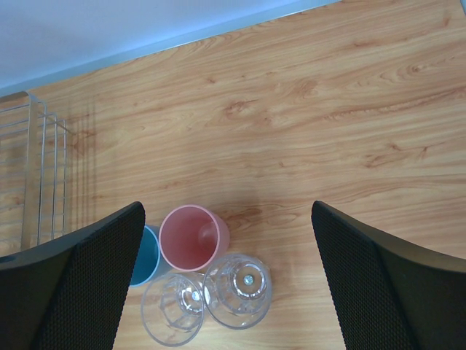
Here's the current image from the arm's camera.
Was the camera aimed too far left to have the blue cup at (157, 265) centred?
no

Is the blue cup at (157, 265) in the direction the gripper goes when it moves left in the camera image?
yes

